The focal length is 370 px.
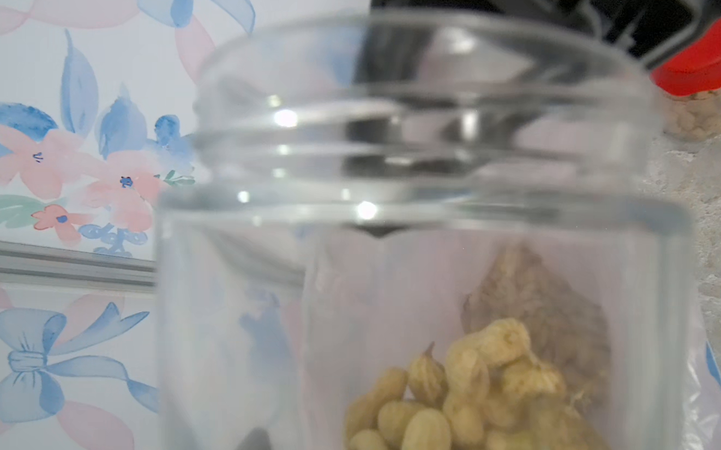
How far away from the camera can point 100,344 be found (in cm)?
50.5

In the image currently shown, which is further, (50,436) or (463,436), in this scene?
(50,436)

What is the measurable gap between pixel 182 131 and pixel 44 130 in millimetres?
130

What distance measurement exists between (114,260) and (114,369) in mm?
156

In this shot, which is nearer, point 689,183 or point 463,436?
point 463,436

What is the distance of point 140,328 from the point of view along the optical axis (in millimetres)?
548

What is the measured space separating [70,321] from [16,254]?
0.102 m

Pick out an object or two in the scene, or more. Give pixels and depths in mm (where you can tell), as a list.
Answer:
- open jar [421, 187]
- moldy peanuts [463, 443]: 80 mm

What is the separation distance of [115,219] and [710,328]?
0.710 m

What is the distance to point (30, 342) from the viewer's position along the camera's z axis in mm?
469

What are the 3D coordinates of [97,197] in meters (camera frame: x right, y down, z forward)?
(-0.333, -0.032, 0.529)

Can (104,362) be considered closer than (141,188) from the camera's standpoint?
Yes

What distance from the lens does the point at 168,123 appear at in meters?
0.504

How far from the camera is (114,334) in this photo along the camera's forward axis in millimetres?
523

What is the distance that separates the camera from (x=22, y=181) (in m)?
0.484

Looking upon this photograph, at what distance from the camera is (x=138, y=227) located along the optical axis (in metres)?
0.576

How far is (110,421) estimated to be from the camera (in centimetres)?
44.4

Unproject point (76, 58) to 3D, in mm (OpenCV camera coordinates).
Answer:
(-289, -161, 432)
